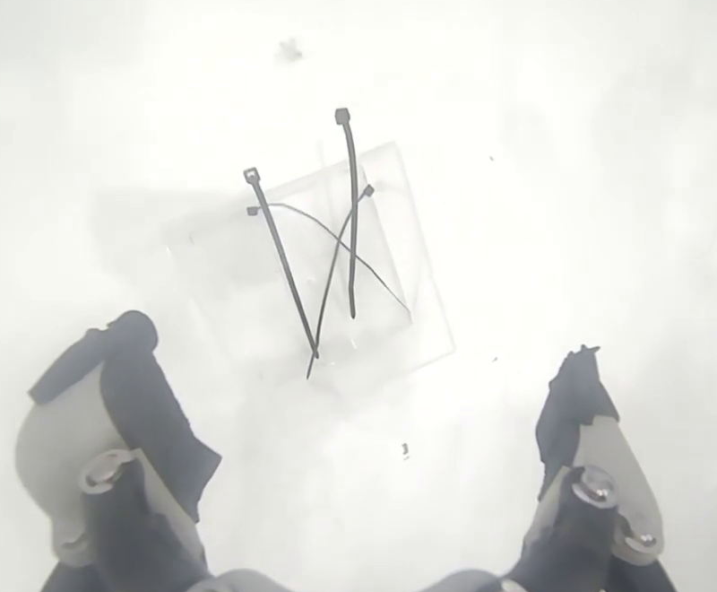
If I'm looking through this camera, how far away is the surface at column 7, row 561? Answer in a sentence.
I'd estimate 0.185 m.
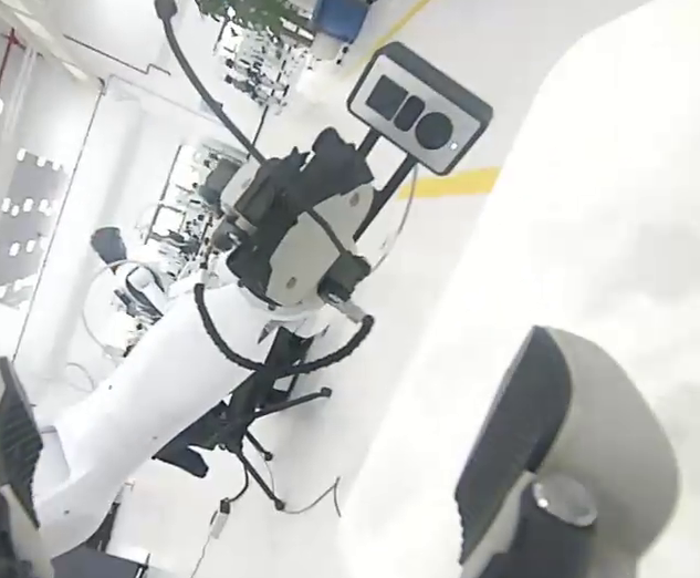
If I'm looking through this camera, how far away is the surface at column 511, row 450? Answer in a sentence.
I'd estimate 0.089 m.
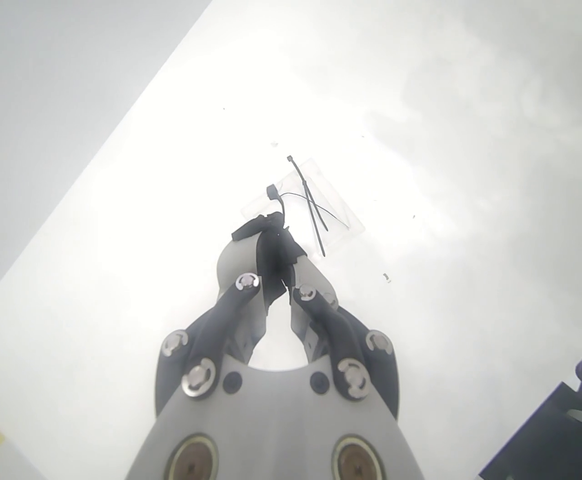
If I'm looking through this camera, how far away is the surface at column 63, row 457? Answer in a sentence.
I'd estimate 0.267 m.
